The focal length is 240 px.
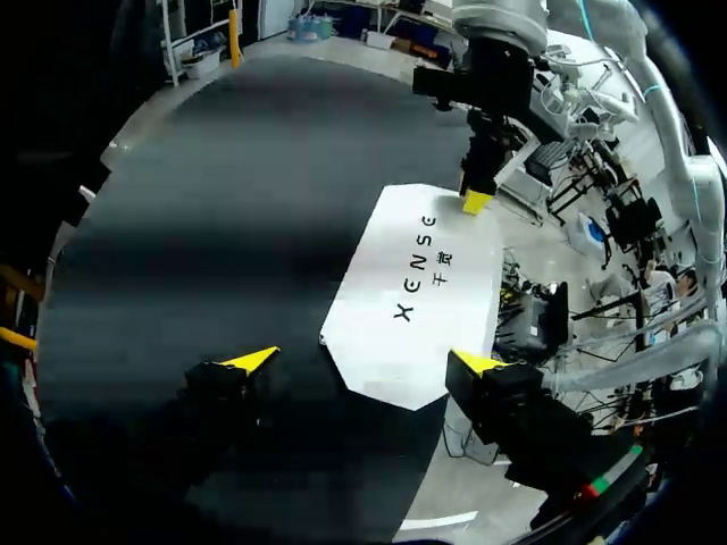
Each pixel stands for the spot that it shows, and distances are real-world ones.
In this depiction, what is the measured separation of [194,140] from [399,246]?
0.40m

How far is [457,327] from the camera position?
0.21 m

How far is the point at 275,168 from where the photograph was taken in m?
0.31

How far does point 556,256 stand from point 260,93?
220.9cm

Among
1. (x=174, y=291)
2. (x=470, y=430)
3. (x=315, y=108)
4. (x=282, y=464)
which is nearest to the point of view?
(x=282, y=464)

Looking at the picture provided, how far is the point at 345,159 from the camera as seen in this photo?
0.34m

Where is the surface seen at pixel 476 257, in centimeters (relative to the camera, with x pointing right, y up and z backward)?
(12.3, 1.1, -24.6)

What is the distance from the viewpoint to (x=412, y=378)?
18.6 centimetres

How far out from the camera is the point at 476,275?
23.5 cm

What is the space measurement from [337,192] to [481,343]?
25.3 centimetres

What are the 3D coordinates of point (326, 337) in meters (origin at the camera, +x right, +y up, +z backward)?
(-0.034, -0.063, -0.203)

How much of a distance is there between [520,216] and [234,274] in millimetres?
1979

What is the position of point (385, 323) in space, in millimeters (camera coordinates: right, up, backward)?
(18, -51, -211)

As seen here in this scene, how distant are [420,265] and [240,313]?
19.8 centimetres

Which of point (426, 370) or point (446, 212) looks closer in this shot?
point (426, 370)

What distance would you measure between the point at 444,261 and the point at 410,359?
10.8 cm

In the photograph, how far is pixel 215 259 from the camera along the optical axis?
24.2 cm

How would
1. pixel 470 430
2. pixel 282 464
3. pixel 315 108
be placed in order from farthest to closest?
pixel 470 430, pixel 315 108, pixel 282 464

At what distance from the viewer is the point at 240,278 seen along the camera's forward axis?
242 mm

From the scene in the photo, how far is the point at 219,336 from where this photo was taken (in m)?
0.21

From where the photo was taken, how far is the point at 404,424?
0.732 ft

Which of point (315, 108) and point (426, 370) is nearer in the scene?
point (426, 370)

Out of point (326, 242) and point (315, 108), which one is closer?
point (326, 242)
